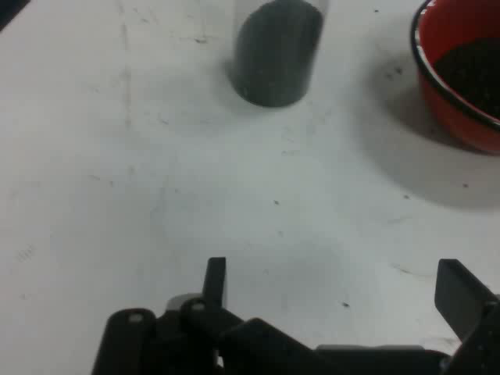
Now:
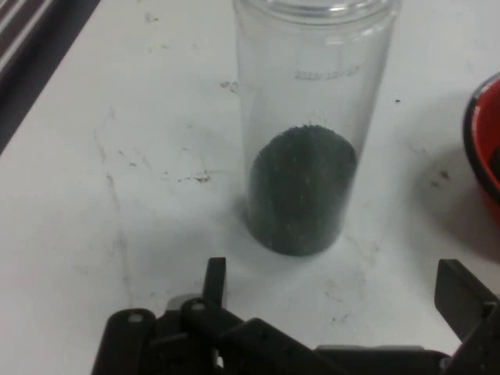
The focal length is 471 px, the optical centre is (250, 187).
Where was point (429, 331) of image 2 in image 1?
[354, 172]
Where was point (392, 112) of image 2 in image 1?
[369, 18]
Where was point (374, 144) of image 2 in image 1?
[348, 40]
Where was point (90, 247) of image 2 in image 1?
[101, 74]
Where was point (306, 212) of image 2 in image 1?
[276, 60]
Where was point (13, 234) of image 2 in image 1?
[41, 55]
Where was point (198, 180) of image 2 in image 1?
[197, 41]
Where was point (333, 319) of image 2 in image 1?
[284, 153]
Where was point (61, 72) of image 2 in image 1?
out of view
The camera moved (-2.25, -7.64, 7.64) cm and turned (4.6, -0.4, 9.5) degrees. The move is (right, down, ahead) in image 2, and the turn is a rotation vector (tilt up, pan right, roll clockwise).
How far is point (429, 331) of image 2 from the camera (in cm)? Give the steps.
Match in image 1: (354, 172)
Lens distortion: small
Corrected for the turn = (354, 172) rotated by (-4.6, 0.4, -9.5) degrees = (357, 192)
Parallax in y = 192 - 331 = -139 px
Pixels from centre = 192 - 187 = 5 px
Depth = (focal length * move down - pixels from centre * move ahead) / parallax = (471 * (-7.64) - 5 * 7.64) / (-139) = (-3598.44 - 38.2) / (-139) = -3636.64 / (-139) = 26.2 cm
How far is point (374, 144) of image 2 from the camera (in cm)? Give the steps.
Match in image 1: (348, 40)
Lens distortion: small
Corrected for the turn = (348, 40) rotated by (-4.6, 0.4, -9.5) degrees = (327, 66)
Parallax in y = 66 - 144 = -78 px
Pixels from centre = 66 - 187 = -121 px
Depth = (focal length * move down - pixels from centre * move ahead) / parallax = (471 * (-7.64) - (-121) * 7.64) / (-78) = (-3598.44 - (-924.44)) / (-78) = -2674 / (-78) = 34.3 cm
